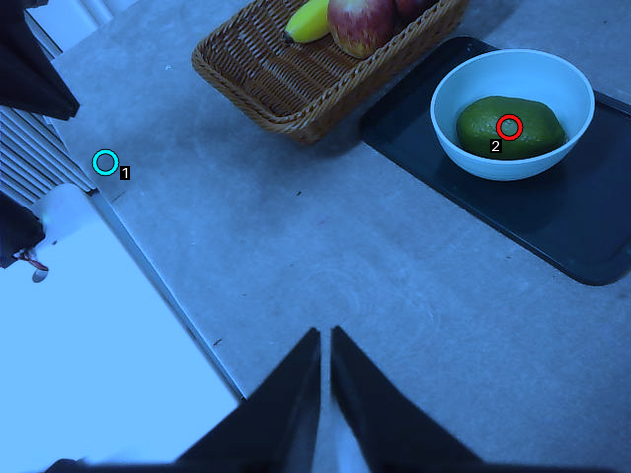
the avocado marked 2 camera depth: 347 mm
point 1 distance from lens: 535 mm
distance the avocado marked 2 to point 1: 448 mm
